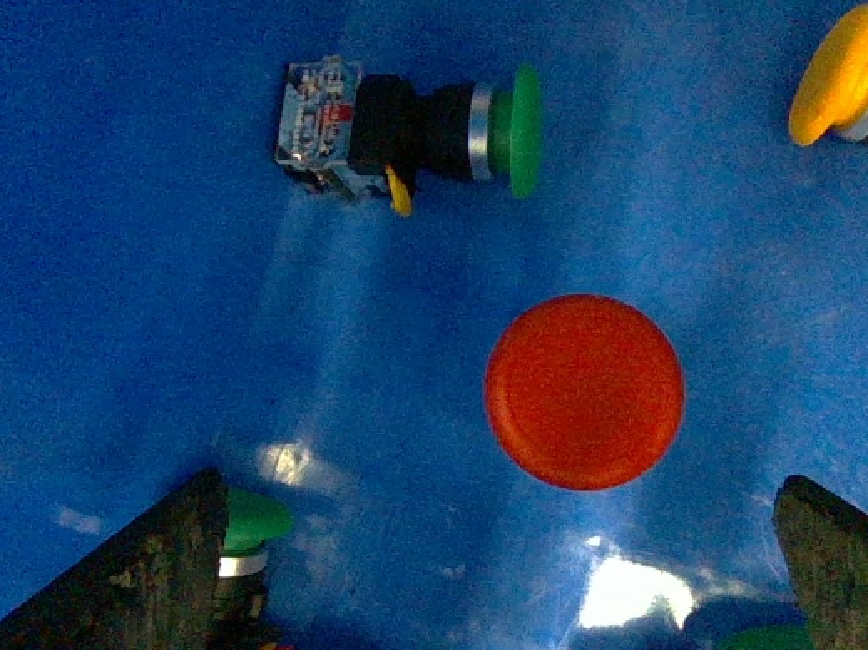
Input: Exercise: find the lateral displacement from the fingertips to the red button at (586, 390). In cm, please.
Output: Roughly 2.0cm to the right for the red button at (586, 390).
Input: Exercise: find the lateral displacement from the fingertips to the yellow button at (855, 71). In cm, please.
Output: Roughly 10.3cm to the right for the yellow button at (855, 71).
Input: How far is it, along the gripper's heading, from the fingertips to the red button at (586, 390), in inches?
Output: 1.0in from the fingertips.
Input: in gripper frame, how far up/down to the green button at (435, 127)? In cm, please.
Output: The up/down move of the end effector in its own frame that lines it up with the green button at (435, 127) is 2.7cm up.
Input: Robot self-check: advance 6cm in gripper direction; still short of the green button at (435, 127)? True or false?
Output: True.
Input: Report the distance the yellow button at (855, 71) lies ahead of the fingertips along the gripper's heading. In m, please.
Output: About 0.110m.
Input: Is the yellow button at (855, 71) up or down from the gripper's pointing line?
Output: To aim directly at the yellow button at (855, 71), the end effector must shift, in its own frame, up.
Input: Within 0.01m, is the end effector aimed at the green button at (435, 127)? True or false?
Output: False.
